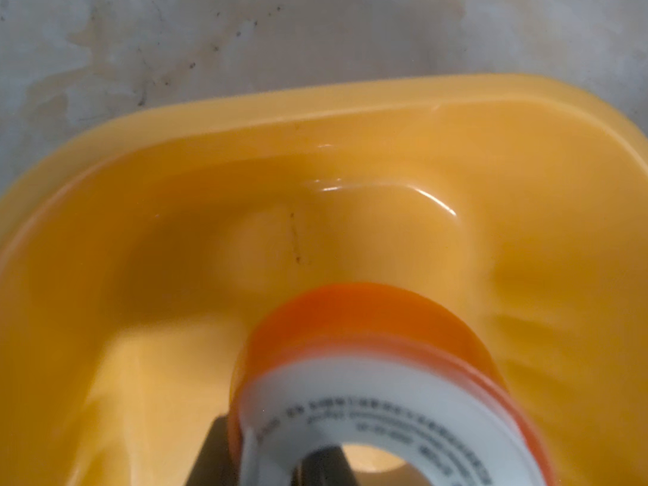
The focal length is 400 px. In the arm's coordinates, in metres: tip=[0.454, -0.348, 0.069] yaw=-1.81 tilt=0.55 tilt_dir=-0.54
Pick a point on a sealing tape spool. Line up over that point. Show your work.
Sealing tape spool: pixel (403, 407)
Where the gripper would land: (278, 435)
Error right in the picture: about 0.018 m
Error up in the picture: about 0.016 m
Picture right, in the arm's axes = (cos(yaw), sin(yaw)) = (cos(-1.81), sin(-1.81)) = (-0.237, -0.972)
Picture up, in the arm's axes = (-sin(yaw), cos(yaw)) = (0.972, -0.237)
Move = error right * picture right + error up * picture up = 0.018 * (-0.237, -0.972) + 0.016 * (0.972, -0.237) = (0.011, -0.021) m
Target = tip + move = (0.454, -0.348) + (0.011, -0.021) = (0.465, -0.369) m
Distance to move = sqrt(0.011^2 + (-0.021)^2) = 0.024 m
Lined up before the move (within 0.02 m)? 0.024 >= 0.02, so no
